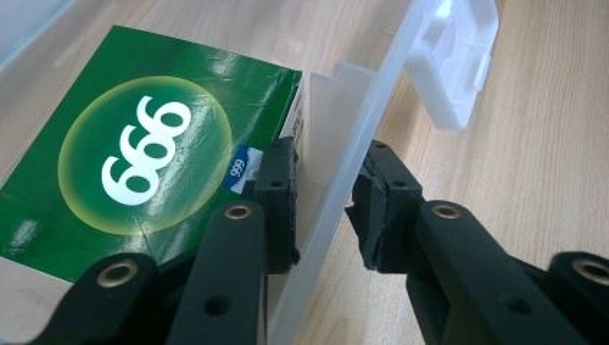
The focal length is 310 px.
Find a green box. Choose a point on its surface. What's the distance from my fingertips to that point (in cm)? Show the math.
Where the fingertips would meet: pixel (332, 190), depth ≈ 11.2 cm
Green box: pixel (174, 111), depth ≈ 10.2 cm
Forward = object depth - fingertip depth = 10.2 - 11.2 = -1.0 cm
Right of the fingertips ≈ -5.3 cm
Down from the fingertips ≈ -2.7 cm
Distance = √(forward² + right² + down²) = √((-1.0)² + (-5.3)² + (-2.7)²) = 6.0 cm
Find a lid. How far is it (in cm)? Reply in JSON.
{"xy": [447, 72], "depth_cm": 12.5}
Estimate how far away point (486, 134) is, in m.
0.190
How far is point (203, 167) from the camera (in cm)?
9.5
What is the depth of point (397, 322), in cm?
15.1
